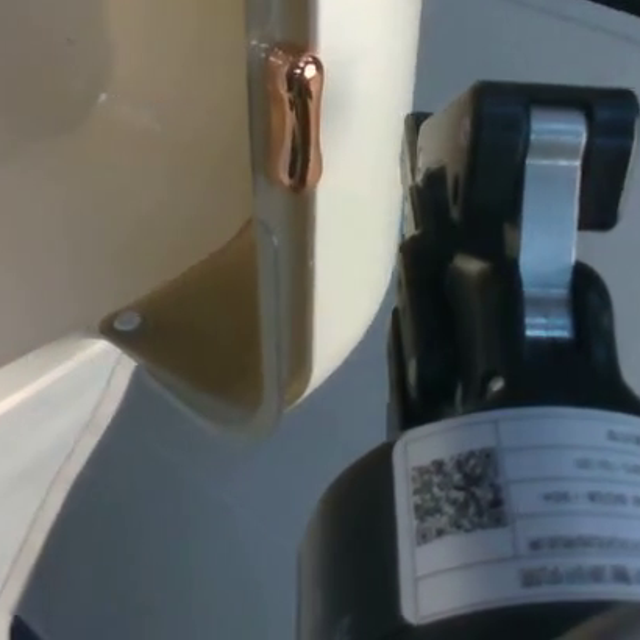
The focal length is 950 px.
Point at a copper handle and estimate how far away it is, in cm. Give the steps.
Position in the image: (294, 69)
Endpoints: (270, 118), (319, 118)
Size in the image = 319 − 270 = 49 px
Physical size ≈ 1.3 cm
Depth = focal length × physical size ÷ size in the image = 950 × 1.3 ÷ 49 = 25.2 cm
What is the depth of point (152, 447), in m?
1.501
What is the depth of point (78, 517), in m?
1.588
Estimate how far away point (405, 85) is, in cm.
30.8
